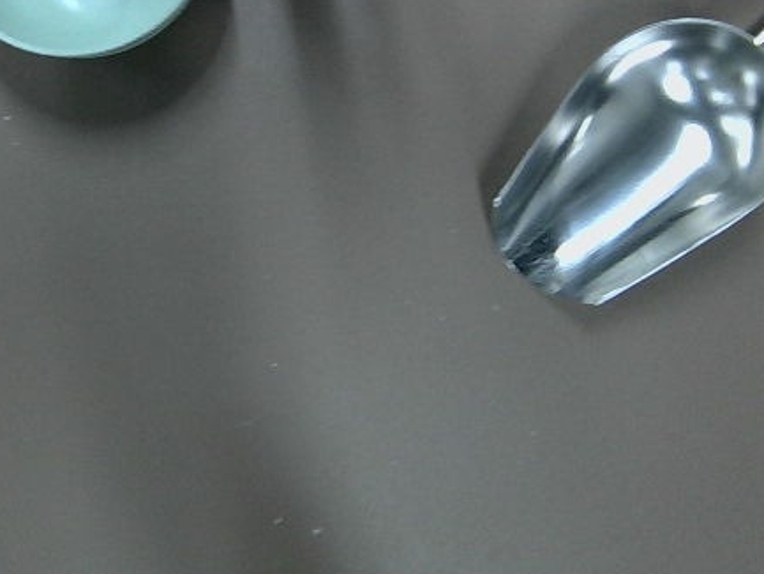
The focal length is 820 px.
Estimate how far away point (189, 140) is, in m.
0.426
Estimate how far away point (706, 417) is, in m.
0.399
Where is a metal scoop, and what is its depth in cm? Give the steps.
Pixel: (673, 140)
Edges: (623, 41), (734, 221)
Size in pixels = √((734 − 623)² + (221 − 41)²) = 211 px
Actual size ≈ 9.8 cm
Distance from the camera = focal length × actual size / size in pixels = 820 × 9.8 / 211 = 38.1 cm
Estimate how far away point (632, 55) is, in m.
0.384
